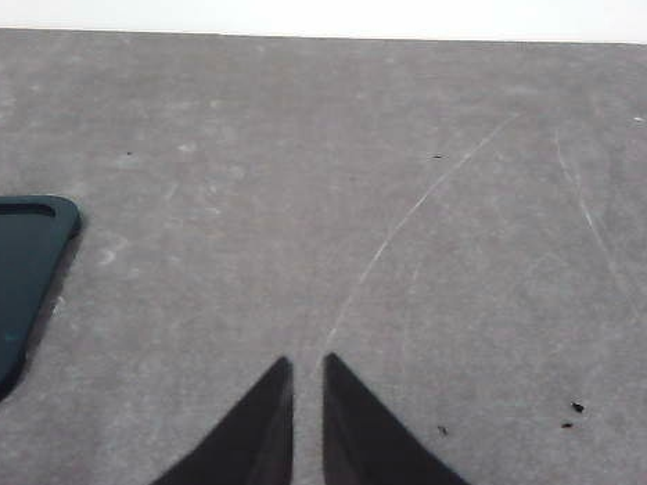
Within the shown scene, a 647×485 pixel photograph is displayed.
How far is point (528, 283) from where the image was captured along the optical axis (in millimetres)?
347

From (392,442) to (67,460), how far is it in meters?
0.189

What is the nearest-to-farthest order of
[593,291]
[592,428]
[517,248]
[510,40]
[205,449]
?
[205,449], [592,428], [593,291], [517,248], [510,40]

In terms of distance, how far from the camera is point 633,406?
0.917 feet

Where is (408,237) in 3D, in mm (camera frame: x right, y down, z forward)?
(51, -3, 376)

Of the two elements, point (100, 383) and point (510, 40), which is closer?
point (100, 383)

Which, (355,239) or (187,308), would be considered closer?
(187,308)

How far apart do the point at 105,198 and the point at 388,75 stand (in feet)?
1.063

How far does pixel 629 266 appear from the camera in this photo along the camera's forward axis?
1.202 feet

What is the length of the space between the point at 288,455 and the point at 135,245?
0.264m

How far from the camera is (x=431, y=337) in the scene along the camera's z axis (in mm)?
306

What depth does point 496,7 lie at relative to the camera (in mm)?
687

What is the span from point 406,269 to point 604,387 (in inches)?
4.44

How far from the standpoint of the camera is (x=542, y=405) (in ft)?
0.905

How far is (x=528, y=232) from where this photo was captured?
389mm

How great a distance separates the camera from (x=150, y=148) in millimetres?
449

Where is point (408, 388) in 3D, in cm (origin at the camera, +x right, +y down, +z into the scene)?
(3.7, 6.4, 27.8)

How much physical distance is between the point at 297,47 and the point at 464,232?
1.175 ft

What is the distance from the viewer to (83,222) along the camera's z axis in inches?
14.41

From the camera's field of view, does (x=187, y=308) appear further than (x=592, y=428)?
Yes

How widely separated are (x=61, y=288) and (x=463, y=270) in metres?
0.214

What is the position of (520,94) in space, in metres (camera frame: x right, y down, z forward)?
(0.182, -0.137, 0.583)

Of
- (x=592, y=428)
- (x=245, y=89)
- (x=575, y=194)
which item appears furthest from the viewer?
(x=245, y=89)
